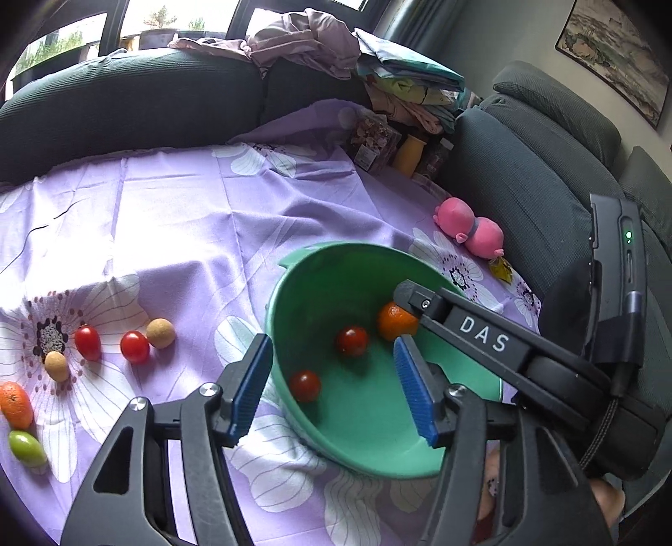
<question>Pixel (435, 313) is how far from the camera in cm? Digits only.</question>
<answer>9.4</answer>
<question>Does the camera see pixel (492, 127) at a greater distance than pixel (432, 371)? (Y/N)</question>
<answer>Y</answer>
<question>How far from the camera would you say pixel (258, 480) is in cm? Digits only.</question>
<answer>12.2</answer>
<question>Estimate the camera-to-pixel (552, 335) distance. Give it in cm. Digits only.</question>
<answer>40.8</answer>
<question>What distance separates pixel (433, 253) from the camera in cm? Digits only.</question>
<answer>40.2</answer>
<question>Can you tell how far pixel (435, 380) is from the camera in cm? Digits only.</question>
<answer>8.2</answer>
